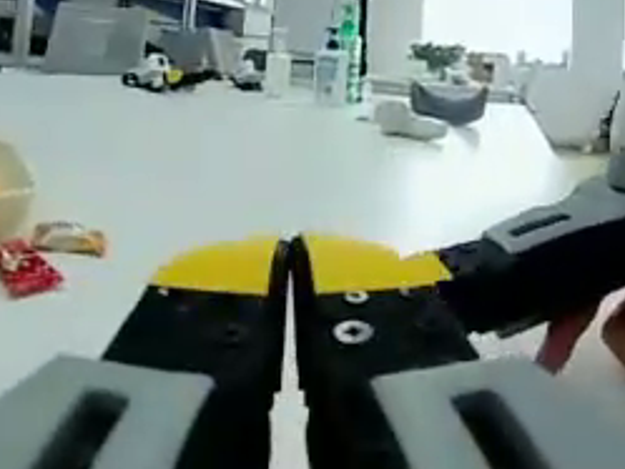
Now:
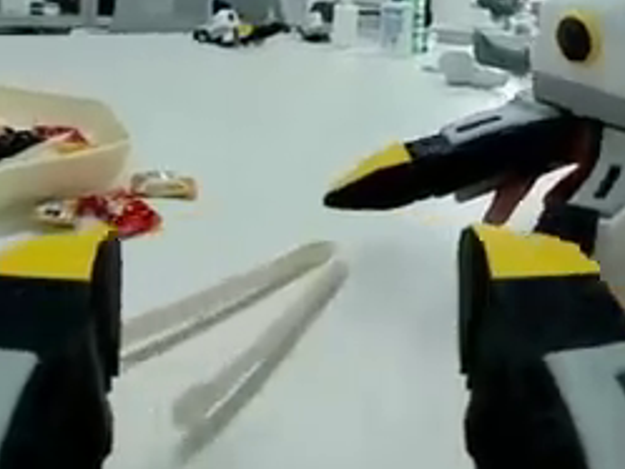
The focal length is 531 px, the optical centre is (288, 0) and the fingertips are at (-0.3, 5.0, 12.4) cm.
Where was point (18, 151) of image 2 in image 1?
out of view
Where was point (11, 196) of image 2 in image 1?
out of view
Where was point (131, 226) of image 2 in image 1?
[26, 284]
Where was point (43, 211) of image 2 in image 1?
out of view
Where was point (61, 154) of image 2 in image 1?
out of view
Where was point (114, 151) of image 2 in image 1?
[15, 199]
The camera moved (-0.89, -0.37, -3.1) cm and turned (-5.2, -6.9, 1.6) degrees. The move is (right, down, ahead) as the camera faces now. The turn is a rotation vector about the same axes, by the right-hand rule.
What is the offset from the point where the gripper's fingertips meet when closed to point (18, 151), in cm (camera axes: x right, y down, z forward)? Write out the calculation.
Match in image 1: out of view, so can't triangulate
Depth by eye ≈ 26.5 cm
Right of the camera ≈ -15.3 cm
Down from the camera ≈ 8.6 cm
From the fingertips = (right, down, depth) - fingertips = (-15.3, 8.6, 26.5) - (-0.3, 5.0, 12.4) = (-15.0, 3.6, 14.1) cm
If I closed now, would that point be between the fingertips? no
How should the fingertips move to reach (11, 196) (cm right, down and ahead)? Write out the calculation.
Match in image 1: out of view, so can't triangulate
Depth by eye ≈ 23.2 cm
Right of the camera ≈ -14.2 cm
Down from the camera ≈ 10.1 cm
From the fingertips = (right, down, depth) - fingertips = (-14.2, 10.1, 23.2) - (-0.3, 5.0, 12.4) = (-13.9, 5.1, 10.8) cm
If I closed now, would that point be between the fingertips? no
